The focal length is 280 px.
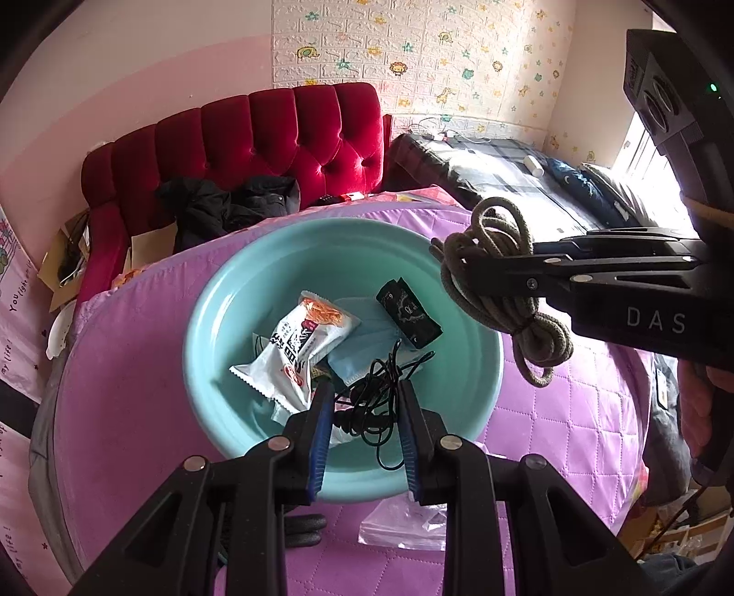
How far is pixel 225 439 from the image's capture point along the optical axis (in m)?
0.161

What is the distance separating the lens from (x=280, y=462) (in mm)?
72

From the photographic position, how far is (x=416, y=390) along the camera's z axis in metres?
0.282

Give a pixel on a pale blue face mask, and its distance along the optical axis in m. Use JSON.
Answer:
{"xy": [367, 339], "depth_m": 0.290}

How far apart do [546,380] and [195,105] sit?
4.095 ft

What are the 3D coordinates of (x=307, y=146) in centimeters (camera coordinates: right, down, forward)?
(-20.8, -65.6, 92.3)

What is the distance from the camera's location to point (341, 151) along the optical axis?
3.250 ft

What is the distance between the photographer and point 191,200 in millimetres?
714

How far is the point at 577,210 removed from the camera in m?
1.063

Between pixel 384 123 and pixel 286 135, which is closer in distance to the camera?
pixel 286 135

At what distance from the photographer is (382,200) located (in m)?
0.523

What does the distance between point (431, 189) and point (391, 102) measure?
0.890m

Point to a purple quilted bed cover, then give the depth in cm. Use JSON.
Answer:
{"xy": [574, 413], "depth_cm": 26.5}

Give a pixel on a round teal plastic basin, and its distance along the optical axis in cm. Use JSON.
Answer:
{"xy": [220, 294], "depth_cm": 24.1}

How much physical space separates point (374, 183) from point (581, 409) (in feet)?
3.815

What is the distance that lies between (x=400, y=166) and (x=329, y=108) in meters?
0.491

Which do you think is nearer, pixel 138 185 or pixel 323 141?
pixel 138 185

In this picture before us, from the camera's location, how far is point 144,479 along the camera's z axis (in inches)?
7.70

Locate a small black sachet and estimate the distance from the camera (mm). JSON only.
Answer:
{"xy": [408, 312], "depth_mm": 292}

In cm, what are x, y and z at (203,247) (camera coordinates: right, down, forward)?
(-25.1, -11.1, 38.9)

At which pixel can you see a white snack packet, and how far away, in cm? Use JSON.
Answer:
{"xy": [298, 349], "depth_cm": 24.4}

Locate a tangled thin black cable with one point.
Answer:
(372, 394)

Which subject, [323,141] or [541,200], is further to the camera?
[541,200]
